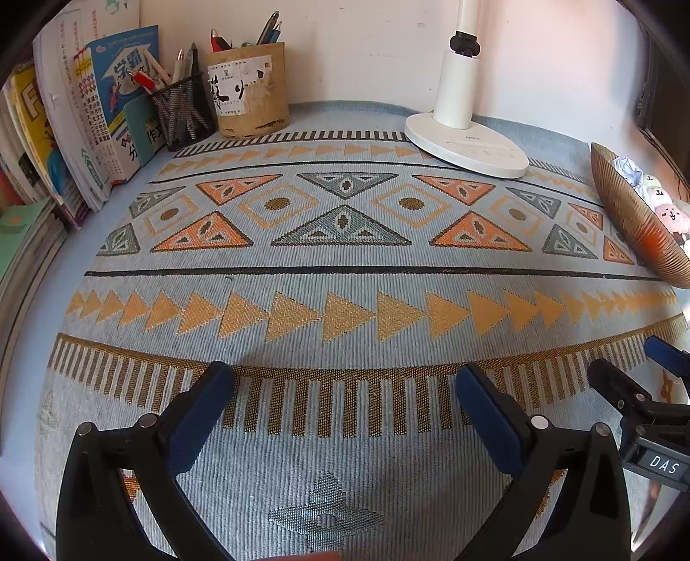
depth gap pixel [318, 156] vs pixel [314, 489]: 14.7 centimeters.
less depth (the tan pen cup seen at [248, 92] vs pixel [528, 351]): Pixel [528, 351].
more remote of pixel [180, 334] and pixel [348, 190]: Pixel [348, 190].
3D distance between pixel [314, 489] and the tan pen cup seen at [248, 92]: 33.5 centimeters.
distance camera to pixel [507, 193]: 20.4 centimeters.
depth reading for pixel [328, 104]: 30.8 centimeters.
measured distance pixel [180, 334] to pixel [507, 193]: 28.1 centimeters.
